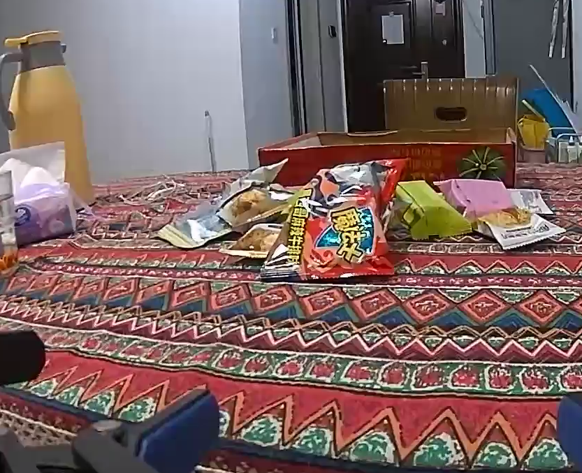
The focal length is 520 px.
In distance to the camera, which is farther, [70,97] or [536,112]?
[536,112]

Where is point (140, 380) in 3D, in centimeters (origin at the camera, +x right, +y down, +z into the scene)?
(-8.3, 7.5, 26.6)

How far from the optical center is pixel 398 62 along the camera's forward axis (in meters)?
4.814

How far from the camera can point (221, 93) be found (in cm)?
313.8

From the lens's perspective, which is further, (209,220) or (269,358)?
(209,220)

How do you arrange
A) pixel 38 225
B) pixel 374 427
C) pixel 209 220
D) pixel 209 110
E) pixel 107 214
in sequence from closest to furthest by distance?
pixel 374 427
pixel 209 220
pixel 38 225
pixel 107 214
pixel 209 110

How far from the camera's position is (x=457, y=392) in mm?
223

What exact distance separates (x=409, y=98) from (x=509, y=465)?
141.6 centimetres

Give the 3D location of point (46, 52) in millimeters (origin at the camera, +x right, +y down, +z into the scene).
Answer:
(-426, -310, 776)

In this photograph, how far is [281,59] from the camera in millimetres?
3673

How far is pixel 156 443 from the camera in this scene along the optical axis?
9.6 centimetres

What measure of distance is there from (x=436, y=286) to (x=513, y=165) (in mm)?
293

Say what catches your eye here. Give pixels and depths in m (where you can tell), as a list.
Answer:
- cardboard box (389, 149)
- red snack bag (344, 229): 0.410 m

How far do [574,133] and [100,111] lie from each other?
3.037 meters

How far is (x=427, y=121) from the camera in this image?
1451 mm

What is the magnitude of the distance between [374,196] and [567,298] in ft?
0.596

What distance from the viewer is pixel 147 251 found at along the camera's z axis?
526mm

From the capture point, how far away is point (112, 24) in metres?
3.266
